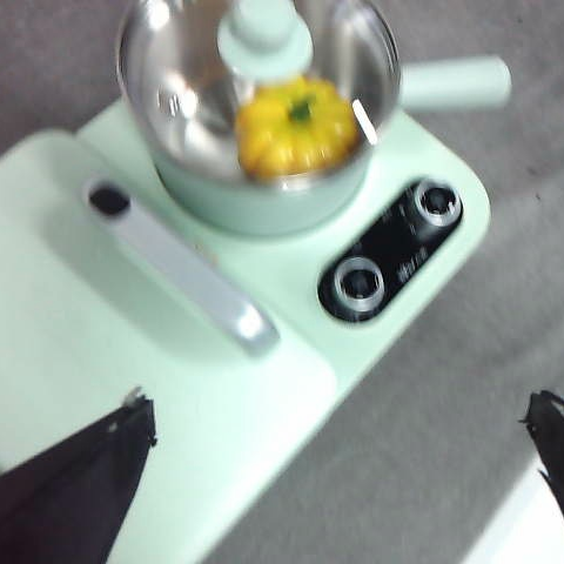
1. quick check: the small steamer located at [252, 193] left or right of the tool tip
Left
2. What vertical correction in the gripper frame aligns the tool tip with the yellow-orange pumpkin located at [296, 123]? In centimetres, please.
4.8 centimetres up
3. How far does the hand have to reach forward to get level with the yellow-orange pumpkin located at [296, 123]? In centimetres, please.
About 23.4 centimetres
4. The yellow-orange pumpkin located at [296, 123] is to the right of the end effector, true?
No
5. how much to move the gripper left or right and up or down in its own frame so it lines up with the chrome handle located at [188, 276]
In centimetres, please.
8.4 centimetres left, 2.6 centimetres down
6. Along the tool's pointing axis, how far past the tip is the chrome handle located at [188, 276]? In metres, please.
About 0.162 metres
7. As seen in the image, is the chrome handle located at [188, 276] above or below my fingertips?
Above
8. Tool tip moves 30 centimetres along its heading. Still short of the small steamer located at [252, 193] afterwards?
No
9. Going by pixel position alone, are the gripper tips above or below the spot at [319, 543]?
Above
